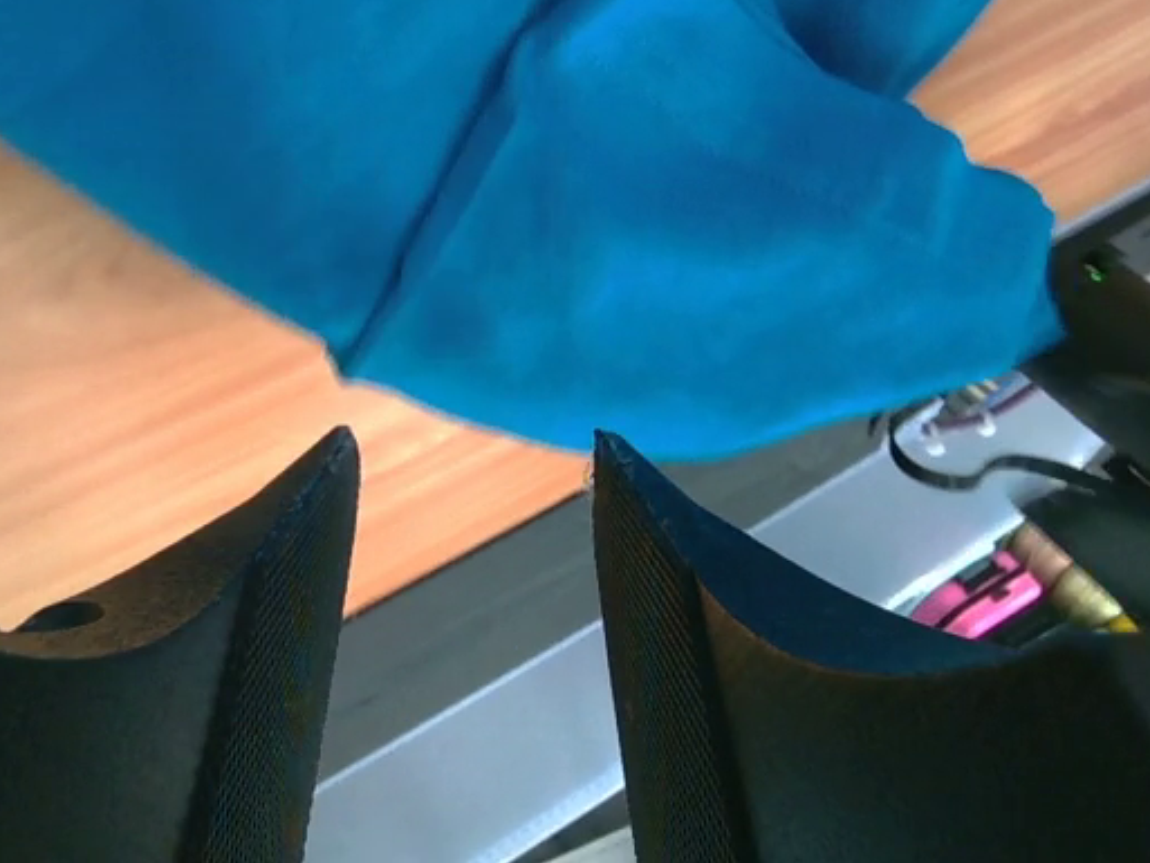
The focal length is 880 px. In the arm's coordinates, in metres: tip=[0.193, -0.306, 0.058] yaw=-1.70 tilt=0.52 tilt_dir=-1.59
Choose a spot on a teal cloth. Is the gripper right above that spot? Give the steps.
Teal cloth: at (516, 86)
Spot straight below the gripper: (421, 378)
Gap right in the picture ≈ 0.027 m
Gap up in the picture ≈ 0.045 m
Picture right, in the arm's axes = (cos(yaw), sin(yaw)) = (cos(-1.70), sin(-1.70)) = (-0.129, -0.992)
Picture up, in the arm's axes = (-sin(yaw), cos(yaw)) = (0.992, -0.129)
Move = gap right × picture right + gap up × picture up = 0.027 × (-0.129, -0.992) + 0.045 × (0.992, -0.129) = (0.041, -0.033) m
Target = tip + move = (0.193, -0.306) + (0.041, -0.033) = (0.234, -0.339) m
Distance to move = √(0.041² + (-0.033)²) = 0.053 m
Lined up (within 0.02 m)? 0.053 ≥ 0.02, so no
